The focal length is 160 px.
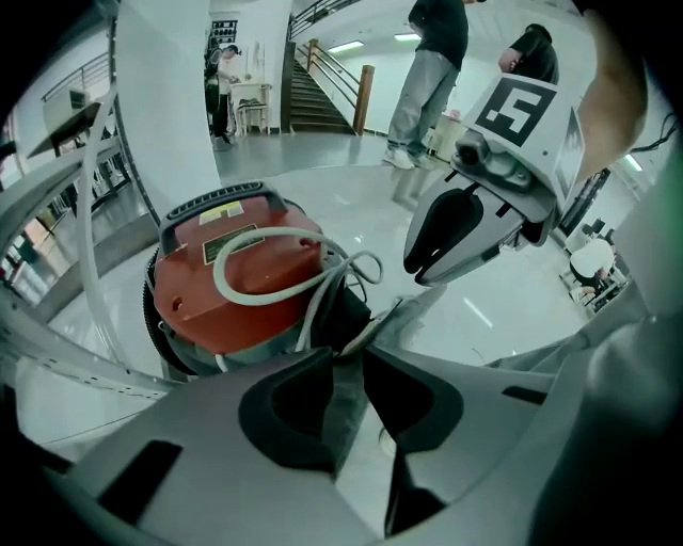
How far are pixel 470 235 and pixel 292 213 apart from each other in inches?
7.23

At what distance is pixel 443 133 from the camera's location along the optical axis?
2.156 metres

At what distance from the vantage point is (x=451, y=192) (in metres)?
0.128

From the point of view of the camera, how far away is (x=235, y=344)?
119 mm

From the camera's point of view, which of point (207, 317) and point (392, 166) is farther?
point (392, 166)

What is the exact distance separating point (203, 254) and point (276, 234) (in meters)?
0.080

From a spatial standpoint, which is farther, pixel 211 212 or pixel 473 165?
pixel 211 212

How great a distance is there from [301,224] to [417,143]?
4.883 feet

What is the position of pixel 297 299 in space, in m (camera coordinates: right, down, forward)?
(-0.041, 0.025, 0.138)

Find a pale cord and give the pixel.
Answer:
(267,278)

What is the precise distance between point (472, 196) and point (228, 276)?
0.695ft

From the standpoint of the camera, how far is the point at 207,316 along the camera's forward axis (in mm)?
92

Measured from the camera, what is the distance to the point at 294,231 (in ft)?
0.431

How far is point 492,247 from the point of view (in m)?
0.097

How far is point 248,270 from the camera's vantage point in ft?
0.380

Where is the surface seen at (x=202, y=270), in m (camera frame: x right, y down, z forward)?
(-0.119, 0.000, 0.110)

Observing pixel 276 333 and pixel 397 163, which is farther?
pixel 397 163

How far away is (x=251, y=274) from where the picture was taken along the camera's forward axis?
114mm
